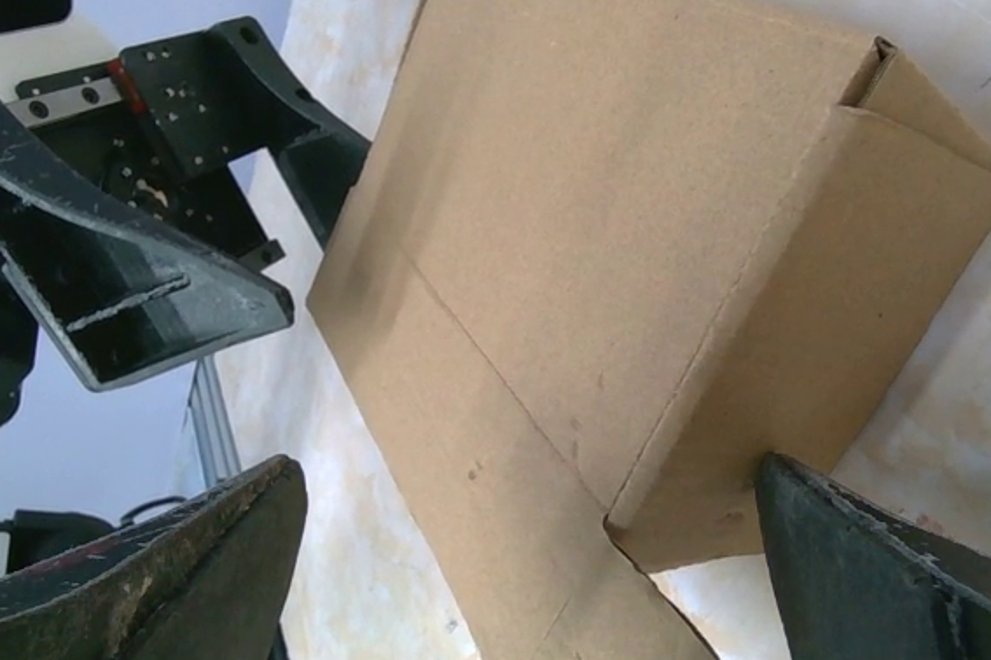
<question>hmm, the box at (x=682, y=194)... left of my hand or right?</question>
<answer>Should be right.</answer>
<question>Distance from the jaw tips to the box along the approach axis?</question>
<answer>The box is 2.9 cm ahead.</answer>
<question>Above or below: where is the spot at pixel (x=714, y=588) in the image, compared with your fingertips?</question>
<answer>In the image, the spot at pixel (x=714, y=588) is below the fingertips.</answer>
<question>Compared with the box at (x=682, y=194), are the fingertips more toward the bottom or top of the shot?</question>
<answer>The fingertips are closer to the bottom edge than the box at (x=682, y=194).</answer>
